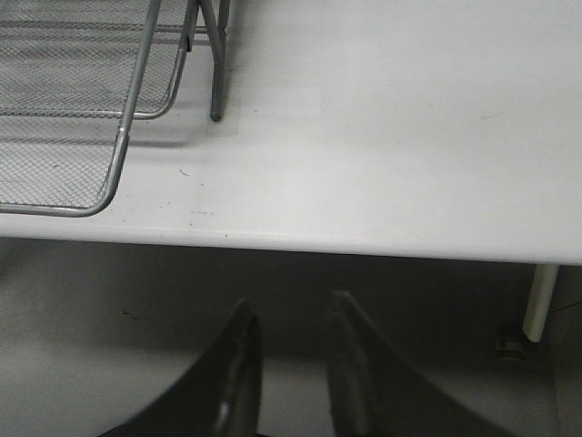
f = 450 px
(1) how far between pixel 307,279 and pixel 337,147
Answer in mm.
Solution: 706
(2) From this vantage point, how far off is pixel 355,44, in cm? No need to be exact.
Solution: 44
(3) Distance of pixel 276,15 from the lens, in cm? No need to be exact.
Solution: 46
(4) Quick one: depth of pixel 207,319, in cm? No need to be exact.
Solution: 108
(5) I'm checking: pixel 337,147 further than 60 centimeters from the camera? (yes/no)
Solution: No.
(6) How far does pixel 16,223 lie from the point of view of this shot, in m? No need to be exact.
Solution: 0.39
